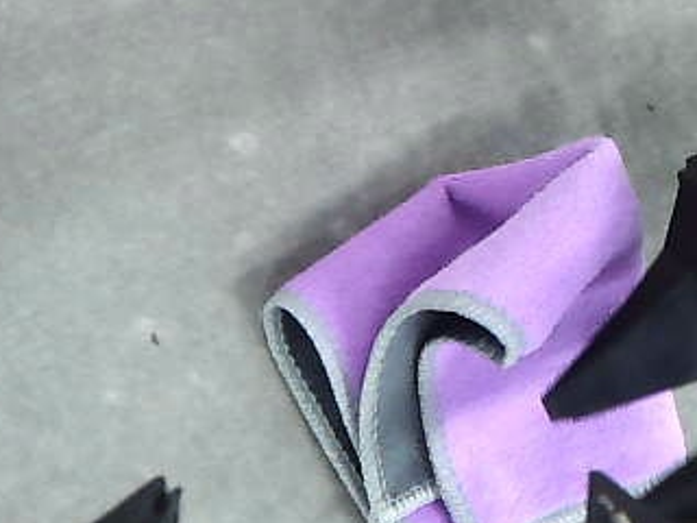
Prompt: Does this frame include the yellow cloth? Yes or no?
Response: No.

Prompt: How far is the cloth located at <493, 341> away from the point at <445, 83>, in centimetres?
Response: 11.9

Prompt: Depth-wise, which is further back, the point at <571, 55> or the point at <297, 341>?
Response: point at <571, 55>

